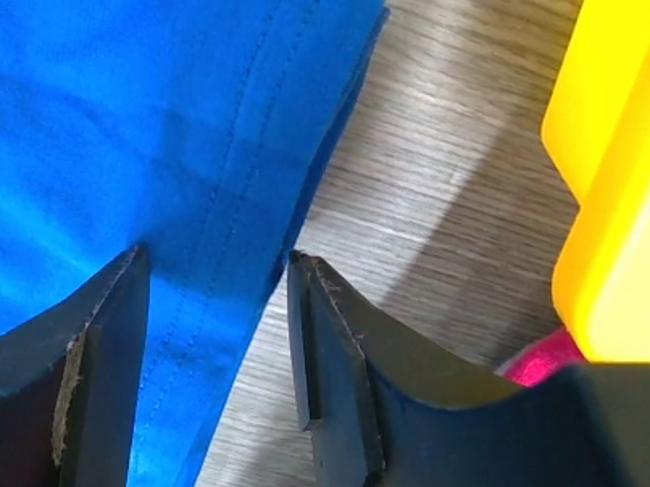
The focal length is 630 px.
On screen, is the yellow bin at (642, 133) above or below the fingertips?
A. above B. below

A

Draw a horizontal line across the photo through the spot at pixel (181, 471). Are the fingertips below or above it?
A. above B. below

A

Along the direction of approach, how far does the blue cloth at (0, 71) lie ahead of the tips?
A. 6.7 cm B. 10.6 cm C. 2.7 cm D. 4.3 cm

C

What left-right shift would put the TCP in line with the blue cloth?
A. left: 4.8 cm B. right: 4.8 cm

A

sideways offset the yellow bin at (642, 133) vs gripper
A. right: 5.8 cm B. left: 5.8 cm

A

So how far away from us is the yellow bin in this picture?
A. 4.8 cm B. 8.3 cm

B

